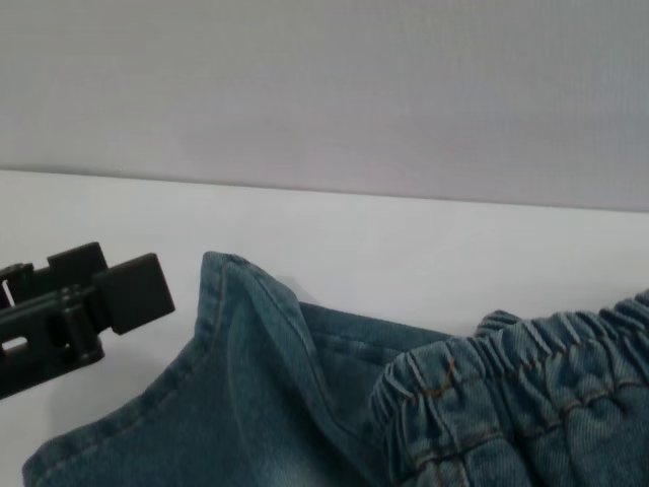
Which is the closer of the two, the waist at pixel (527, 386) or point (580, 162)? -> the waist at pixel (527, 386)
Work out whether point (632, 118) or point (260, 80) is the more distant one. -> point (260, 80)
camera to point (352, 468) distance pls -> 25.2 cm
the depth at point (167, 407)? -> 30.3 cm
distance camera point (186, 119) -> 39.6 cm
How far back from the lens is point (503, 87)? -> 27.8 cm
